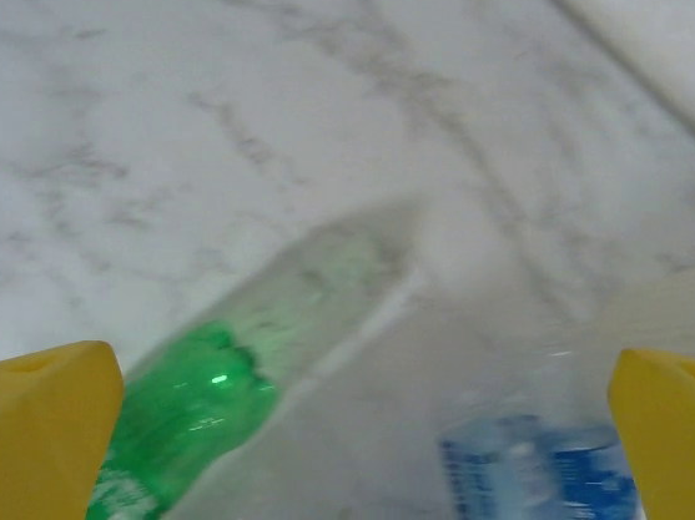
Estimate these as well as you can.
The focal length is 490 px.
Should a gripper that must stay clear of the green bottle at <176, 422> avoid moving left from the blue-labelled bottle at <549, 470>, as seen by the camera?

yes

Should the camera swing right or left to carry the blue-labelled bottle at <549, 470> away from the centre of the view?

left

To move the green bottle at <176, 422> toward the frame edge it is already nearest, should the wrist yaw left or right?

right

